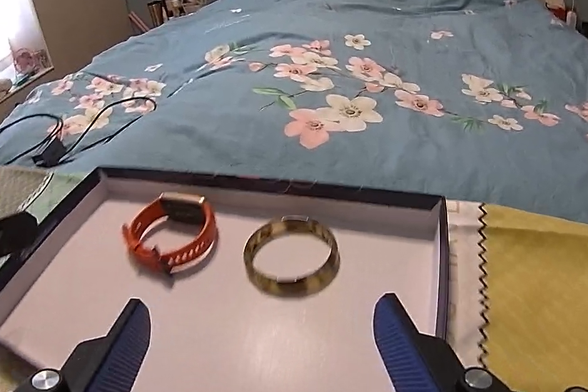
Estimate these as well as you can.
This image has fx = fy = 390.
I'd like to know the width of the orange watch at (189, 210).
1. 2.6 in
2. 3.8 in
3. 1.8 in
1
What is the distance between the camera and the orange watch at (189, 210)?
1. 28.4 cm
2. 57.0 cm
1
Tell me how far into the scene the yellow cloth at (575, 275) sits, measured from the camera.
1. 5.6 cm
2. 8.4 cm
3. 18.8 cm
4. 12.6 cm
3
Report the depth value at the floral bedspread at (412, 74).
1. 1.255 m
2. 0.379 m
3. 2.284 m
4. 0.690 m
4
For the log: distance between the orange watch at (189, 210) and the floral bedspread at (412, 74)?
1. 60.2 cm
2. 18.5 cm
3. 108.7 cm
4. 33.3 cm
1
